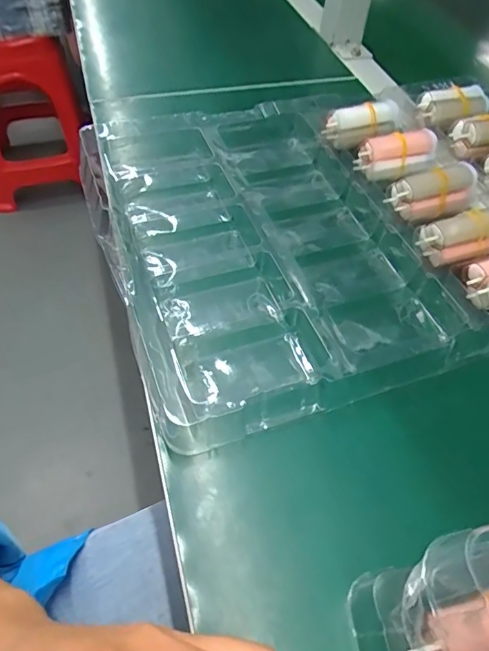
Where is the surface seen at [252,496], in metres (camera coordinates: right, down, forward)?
(0.004, 0.089, 0.244)

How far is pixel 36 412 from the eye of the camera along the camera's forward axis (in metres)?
1.009

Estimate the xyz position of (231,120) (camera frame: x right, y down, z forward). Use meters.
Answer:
(-0.012, -0.178, 0.404)

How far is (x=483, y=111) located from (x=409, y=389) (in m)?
0.320

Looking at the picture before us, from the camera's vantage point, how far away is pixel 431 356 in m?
0.298

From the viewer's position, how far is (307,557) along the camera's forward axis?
0.226m

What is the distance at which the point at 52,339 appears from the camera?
1008 mm

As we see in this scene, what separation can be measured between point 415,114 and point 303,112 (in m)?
0.117

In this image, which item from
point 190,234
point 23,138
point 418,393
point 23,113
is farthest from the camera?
point 23,138

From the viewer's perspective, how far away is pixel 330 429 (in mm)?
267

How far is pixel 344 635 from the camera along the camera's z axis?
0.687 ft

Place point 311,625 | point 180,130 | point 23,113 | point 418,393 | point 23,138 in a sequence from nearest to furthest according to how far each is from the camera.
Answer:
point 311,625
point 418,393
point 180,130
point 23,113
point 23,138

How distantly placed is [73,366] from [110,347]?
0.087m

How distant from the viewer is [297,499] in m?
0.243

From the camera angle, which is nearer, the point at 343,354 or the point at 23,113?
the point at 343,354

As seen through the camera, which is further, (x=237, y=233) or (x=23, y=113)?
(x=23, y=113)

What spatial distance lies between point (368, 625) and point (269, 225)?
26.2 cm

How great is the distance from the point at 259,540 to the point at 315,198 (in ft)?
0.878

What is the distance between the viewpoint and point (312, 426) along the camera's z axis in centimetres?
26.6

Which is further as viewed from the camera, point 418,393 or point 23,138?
point 23,138

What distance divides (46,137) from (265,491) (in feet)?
3.429

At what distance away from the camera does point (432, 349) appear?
0.992 feet

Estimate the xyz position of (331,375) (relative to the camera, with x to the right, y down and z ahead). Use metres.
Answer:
(0.053, 0.030, 0.283)
